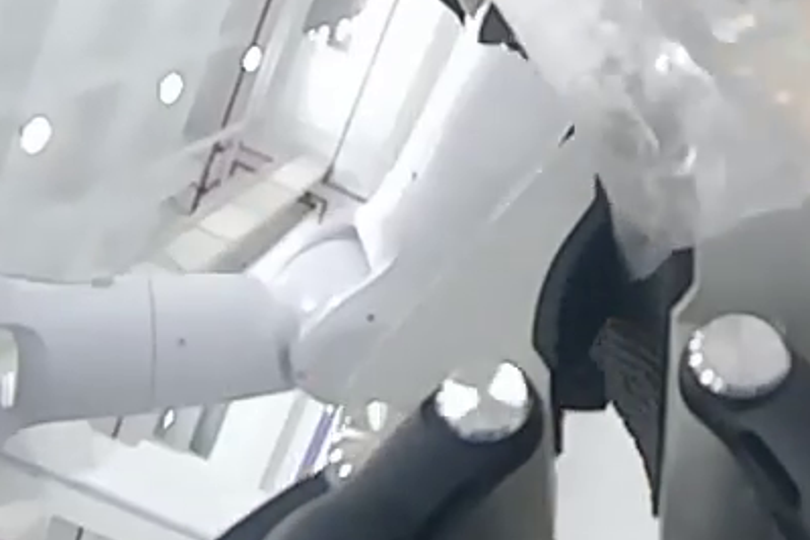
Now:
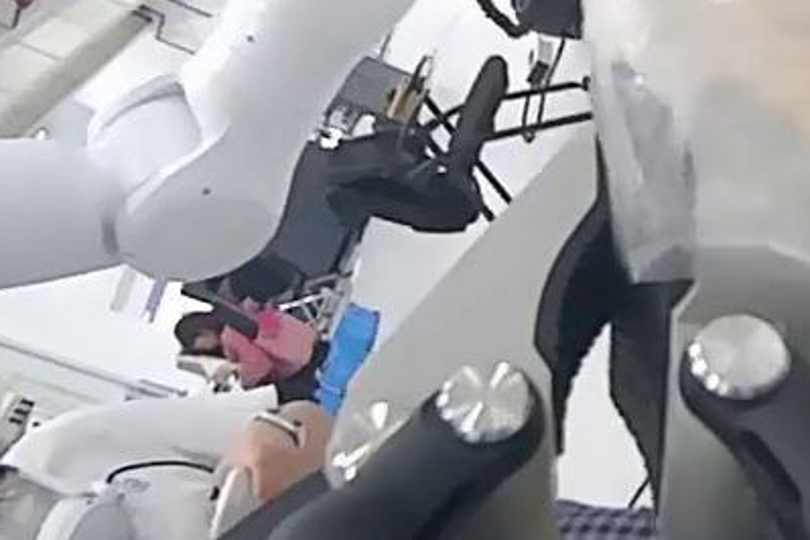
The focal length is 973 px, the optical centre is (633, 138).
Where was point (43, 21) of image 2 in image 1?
[219, 206]
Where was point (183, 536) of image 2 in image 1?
out of view
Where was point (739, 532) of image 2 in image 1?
on the gripper
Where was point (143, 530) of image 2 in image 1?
out of view
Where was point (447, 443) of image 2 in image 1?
on the gripper
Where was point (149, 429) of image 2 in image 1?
out of view
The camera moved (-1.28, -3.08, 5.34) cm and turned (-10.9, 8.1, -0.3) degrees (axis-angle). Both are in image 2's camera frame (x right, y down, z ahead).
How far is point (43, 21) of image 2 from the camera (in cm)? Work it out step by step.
In image 1: (219, 206)
Lens distortion: small
With the camera's turn undone = (219, 206) rotated by (10.9, -8.1, 0.3) degrees = (42, 15)
Disparity in y = 15 - 21 = -6 px, too small to triangulate
Estimated depth ≈ 615.6 cm
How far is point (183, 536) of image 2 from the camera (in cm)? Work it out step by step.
In image 1: out of view, so can't triangulate
Estimated depth ≈ 91.8 cm
